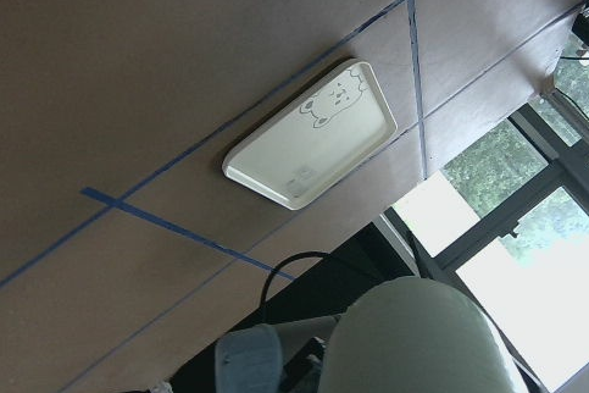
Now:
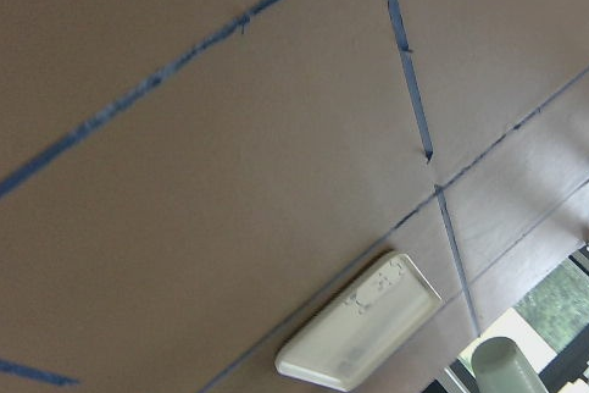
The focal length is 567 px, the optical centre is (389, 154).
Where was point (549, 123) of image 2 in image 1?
out of view
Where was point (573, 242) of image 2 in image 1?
[528, 92]
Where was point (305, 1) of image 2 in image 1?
out of view
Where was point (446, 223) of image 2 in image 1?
[412, 38]
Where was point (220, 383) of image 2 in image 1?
[162, 180]
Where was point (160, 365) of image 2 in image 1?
[94, 145]
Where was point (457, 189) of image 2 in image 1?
out of view
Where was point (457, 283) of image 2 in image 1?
[414, 114]
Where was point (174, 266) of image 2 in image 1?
[107, 18]
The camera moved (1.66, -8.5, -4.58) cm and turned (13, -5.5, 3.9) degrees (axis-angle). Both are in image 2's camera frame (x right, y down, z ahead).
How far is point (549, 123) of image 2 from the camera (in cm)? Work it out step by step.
In image 1: out of view, so can't triangulate
Depth by eye: about 82.1 cm
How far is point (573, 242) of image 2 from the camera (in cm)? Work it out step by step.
In image 1: (528, 92)
Lens distortion: small
Without the rotation = (528, 92) rotated by (-13, 5.5, -3.9) degrees = (587, 210)
Parallax in y = 210 - 242 = -32 px
Pixels from centre = 210 - 154 = 56 px
Depth = (focal length * move down - pixels from centre * move ahead) / parallax = (567 * (-8.5) - 56 * (-4.58)) / (-32) = (-4819.5 - (-256.48)) / (-32) = -4563.02 / (-32) = 142.6 cm
